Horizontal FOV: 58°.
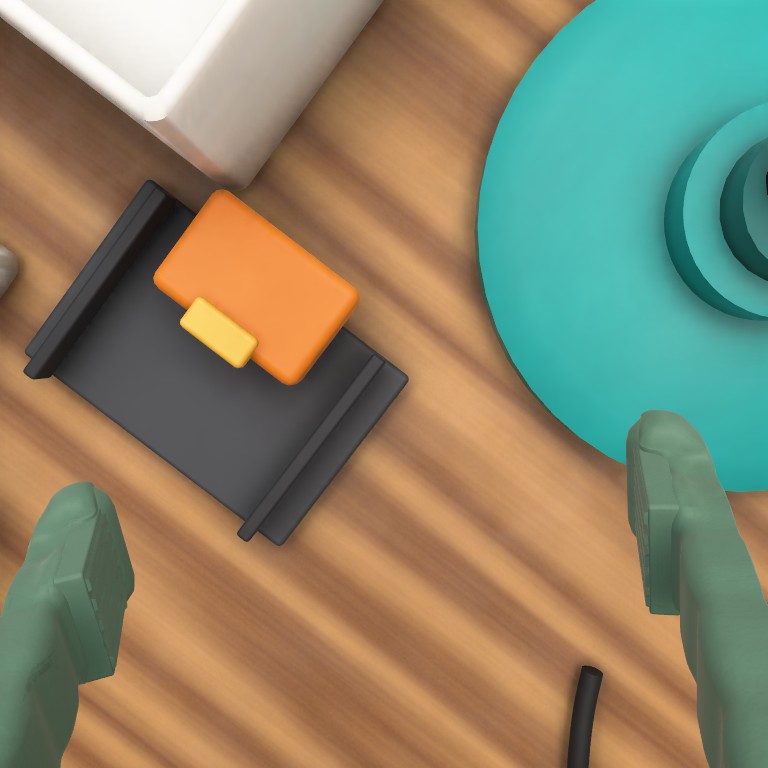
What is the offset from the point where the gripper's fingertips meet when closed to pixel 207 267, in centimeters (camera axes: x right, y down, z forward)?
(-8.4, -8.7, 16.4)

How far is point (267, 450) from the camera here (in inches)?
14.96

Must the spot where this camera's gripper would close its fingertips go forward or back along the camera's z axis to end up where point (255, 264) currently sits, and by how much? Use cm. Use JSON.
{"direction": "forward", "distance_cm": 16.4}

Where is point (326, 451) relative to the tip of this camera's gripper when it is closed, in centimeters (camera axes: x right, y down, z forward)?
(-2.9, 0.7, 20.5)

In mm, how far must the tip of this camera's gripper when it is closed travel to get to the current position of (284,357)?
178

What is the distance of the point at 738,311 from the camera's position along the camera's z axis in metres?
0.328

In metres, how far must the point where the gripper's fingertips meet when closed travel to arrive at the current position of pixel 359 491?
0.220

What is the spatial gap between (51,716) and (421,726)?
32.5cm

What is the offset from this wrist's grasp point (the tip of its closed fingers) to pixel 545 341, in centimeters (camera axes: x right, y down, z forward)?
(8.6, -5.2, 18.0)

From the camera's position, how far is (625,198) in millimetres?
343

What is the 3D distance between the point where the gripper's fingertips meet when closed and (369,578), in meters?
0.235

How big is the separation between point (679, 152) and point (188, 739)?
16.51 inches

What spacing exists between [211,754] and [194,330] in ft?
0.830

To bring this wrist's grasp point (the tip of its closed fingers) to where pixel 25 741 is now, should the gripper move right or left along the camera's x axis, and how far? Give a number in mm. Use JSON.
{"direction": "left", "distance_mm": 50}

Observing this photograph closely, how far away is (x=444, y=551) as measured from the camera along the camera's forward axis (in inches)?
15.44

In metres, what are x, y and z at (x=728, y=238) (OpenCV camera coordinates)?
(0.155, -0.066, 0.311)

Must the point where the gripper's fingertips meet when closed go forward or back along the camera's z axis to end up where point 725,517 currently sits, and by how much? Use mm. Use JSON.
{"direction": "back", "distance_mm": 47}

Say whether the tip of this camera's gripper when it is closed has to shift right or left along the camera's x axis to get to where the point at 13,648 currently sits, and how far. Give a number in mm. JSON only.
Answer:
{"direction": "left", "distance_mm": 61}

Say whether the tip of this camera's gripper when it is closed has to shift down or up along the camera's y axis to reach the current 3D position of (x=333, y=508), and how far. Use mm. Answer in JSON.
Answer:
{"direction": "down", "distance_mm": 41}

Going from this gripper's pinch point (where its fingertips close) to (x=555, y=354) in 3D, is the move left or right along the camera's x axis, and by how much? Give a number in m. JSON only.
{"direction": "right", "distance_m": 0.091}
